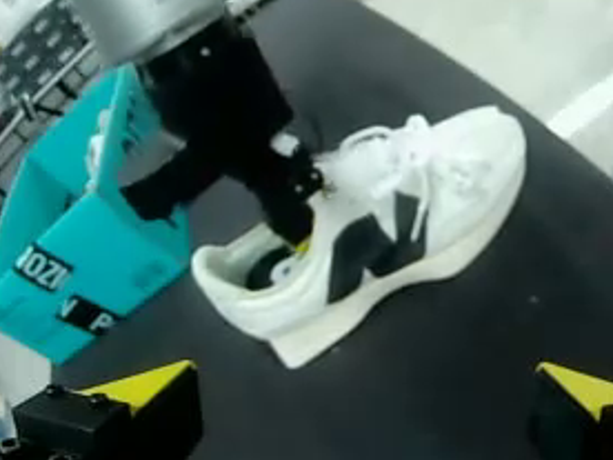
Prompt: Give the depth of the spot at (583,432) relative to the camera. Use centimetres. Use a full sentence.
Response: The spot at (583,432) appears at a camera distance of 7.5 cm.

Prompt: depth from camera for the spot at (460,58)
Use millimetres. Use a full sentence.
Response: Looking through the camera, the spot at (460,58) is about 1755 mm away.

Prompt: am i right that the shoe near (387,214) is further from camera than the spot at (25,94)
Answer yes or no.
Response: no

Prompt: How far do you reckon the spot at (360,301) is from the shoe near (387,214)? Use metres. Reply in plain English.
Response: Straight-line distance, the spot at (360,301) to the shoe near (387,214): 0.077 m.

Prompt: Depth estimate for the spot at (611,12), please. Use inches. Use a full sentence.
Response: The spot at (611,12) has a depth from the camera of 56.2 in.

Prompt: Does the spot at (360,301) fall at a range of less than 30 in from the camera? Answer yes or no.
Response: yes

